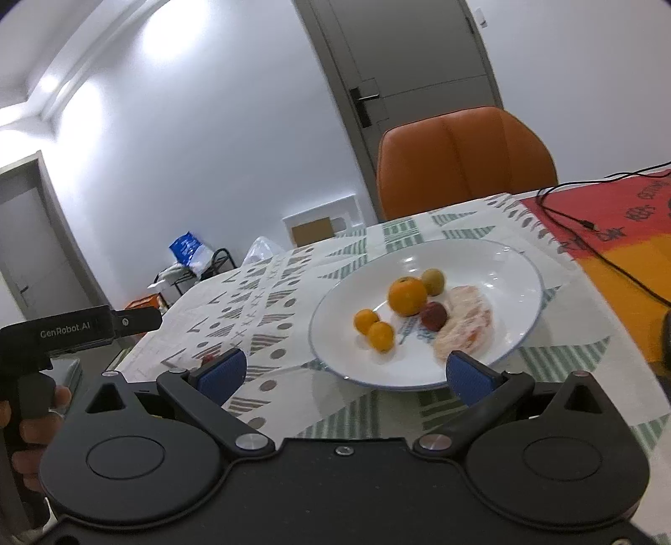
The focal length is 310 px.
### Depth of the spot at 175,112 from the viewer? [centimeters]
Estimated at 157.3 cm.

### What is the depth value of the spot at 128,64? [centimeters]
About 138.9 cm from the camera.

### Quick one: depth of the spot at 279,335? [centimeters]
Its depth is about 35.3 cm.

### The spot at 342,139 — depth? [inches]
Roughly 63.1 in from the viewpoint.

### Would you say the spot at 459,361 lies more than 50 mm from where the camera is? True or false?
True.

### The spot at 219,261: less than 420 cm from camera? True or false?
True.

